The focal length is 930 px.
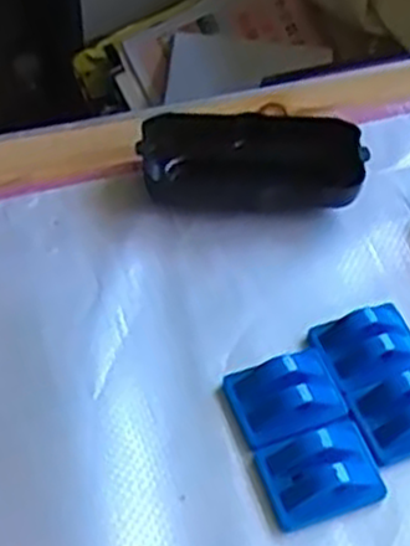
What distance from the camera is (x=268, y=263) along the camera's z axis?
0.439m

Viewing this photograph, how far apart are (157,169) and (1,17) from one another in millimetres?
1323

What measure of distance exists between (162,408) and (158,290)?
0.193 feet

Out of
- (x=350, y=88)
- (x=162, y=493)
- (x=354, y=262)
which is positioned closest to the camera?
(x=162, y=493)

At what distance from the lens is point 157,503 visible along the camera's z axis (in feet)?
1.213

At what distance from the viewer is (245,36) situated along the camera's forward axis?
4.064 ft

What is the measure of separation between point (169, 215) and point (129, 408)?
4.17 inches

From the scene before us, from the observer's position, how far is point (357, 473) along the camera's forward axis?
1.225 ft

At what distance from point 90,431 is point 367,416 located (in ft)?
0.371

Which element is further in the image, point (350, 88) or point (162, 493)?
point (350, 88)

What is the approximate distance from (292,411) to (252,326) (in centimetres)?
5.1

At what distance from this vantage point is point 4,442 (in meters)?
0.382

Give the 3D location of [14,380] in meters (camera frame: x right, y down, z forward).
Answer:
(-0.078, 0.043, 0.397)

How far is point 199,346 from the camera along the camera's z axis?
412 mm

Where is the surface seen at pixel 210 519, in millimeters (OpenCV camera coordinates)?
(3, 93, 369)

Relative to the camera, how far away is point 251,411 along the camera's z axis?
389 mm

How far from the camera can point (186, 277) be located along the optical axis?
0.433 meters

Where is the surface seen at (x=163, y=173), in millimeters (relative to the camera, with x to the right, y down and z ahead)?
(-21, -51, 468)

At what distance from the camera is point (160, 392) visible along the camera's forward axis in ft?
1.306

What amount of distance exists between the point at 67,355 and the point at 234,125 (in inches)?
6.00

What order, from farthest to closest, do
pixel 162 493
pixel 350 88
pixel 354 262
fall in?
pixel 350 88 > pixel 354 262 > pixel 162 493

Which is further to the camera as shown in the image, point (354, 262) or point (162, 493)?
point (354, 262)
